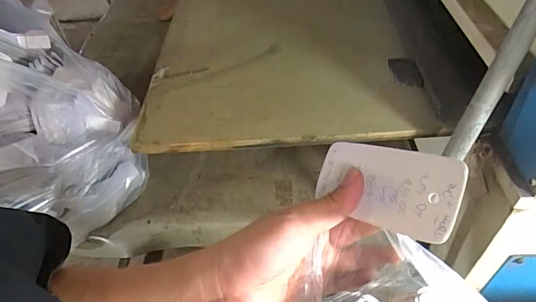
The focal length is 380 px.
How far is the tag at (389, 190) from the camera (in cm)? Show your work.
Endpoints: (321, 168), (460, 205)
Actual span ≈ 9.6 cm
Apparent span = √((460 − 321)² + (205 − 168)²) = 144 px
Distance from the camera = focal length × actual span ÷ apparent span = 380 × 9.6 ÷ 144 = 25.3 cm
